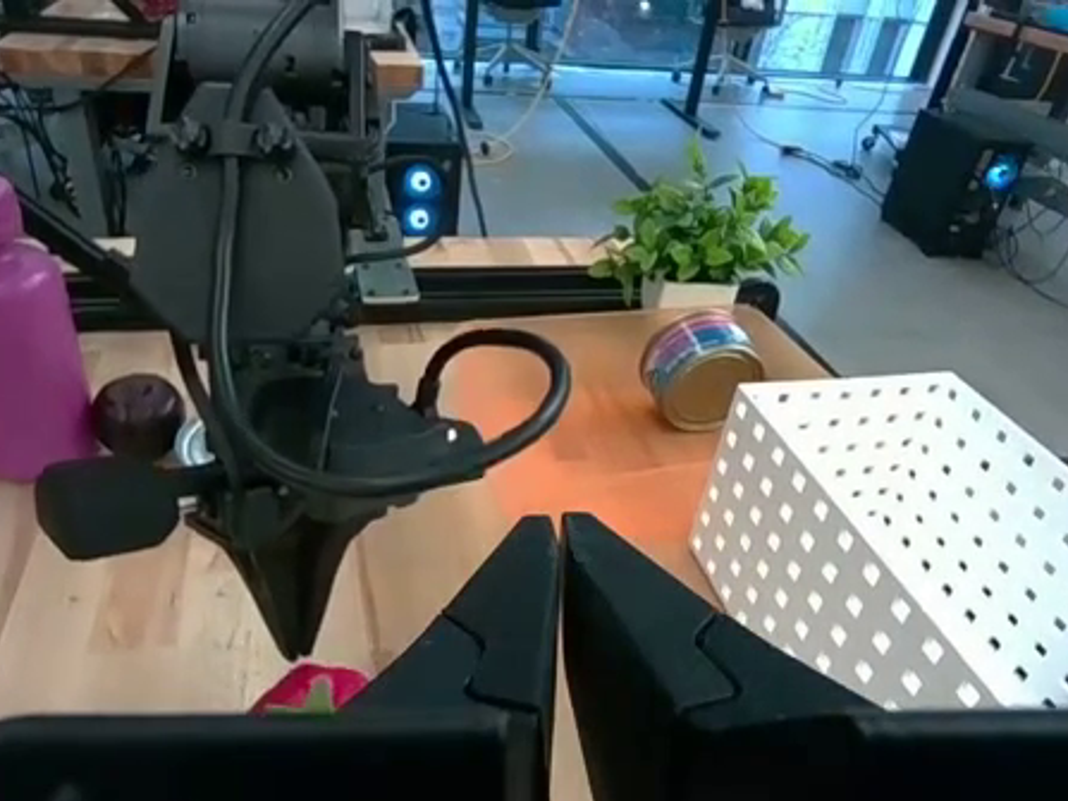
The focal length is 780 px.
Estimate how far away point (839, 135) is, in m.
4.42
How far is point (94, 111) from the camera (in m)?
1.50
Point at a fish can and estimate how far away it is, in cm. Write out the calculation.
Pixel: (701, 359)
Endpoints: (655, 398), (750, 342)
Apparent size = √((750 − 655)² + (398 − 342)²) = 110 px
Real size ≈ 7.7 cm
Depth = focal length × real size / apparent size = 780 × 7.7 / 110 = 54.6 cm
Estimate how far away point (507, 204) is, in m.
3.23
